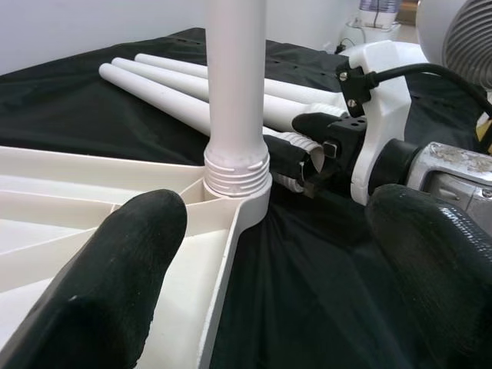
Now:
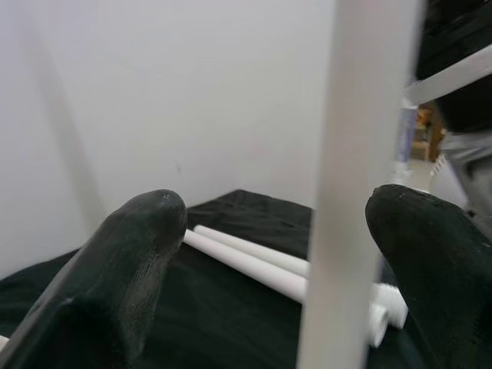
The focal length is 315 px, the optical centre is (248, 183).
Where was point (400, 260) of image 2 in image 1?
on the gripper
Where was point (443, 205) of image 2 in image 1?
on the gripper
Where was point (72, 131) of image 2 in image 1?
out of view
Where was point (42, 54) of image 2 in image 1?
out of view
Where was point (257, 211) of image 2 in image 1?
hidden
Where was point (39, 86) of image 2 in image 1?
out of view
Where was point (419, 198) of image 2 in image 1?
on the gripper
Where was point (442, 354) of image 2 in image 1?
on the gripper
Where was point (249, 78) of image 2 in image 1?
out of view
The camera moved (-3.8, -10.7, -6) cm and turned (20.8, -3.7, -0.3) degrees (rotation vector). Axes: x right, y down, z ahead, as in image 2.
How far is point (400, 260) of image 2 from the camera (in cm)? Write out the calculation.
In image 1: it moves with the camera, so can't triangulate
Depth by eye ≈ 8.2 cm
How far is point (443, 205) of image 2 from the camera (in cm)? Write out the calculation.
In image 1: it moves with the camera, so can't triangulate
Depth by eye ≈ 7.4 cm
